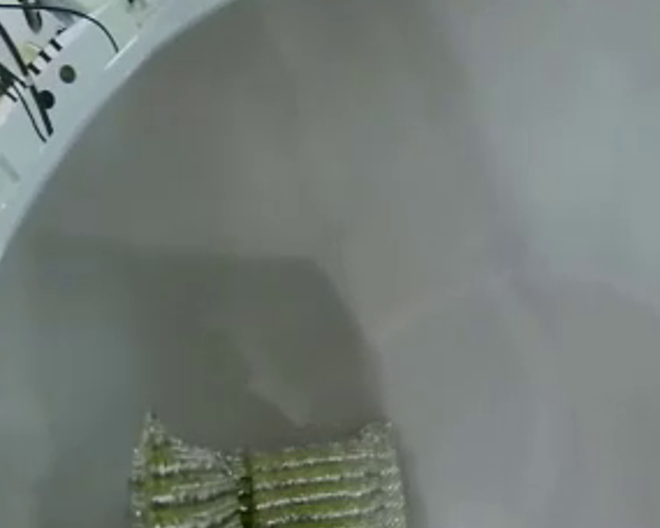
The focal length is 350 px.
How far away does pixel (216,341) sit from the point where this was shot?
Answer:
170 mm
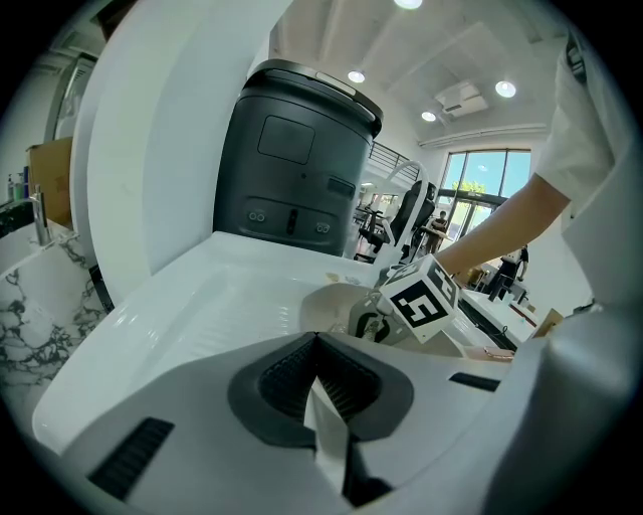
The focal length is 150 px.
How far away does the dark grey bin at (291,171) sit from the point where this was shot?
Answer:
418 mm
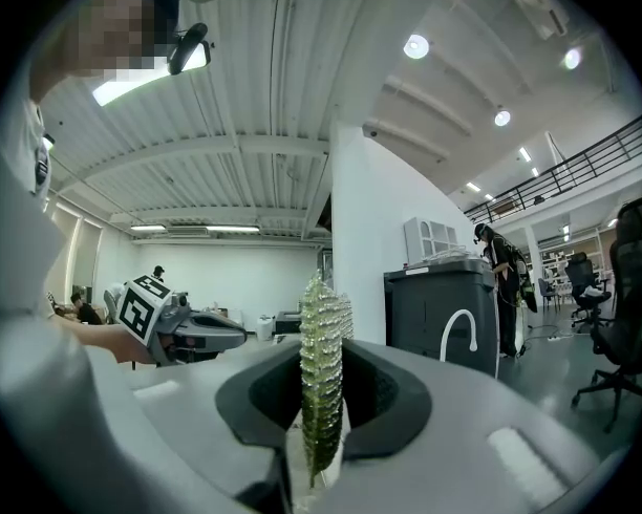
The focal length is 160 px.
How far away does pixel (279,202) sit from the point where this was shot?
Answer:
2911 mm
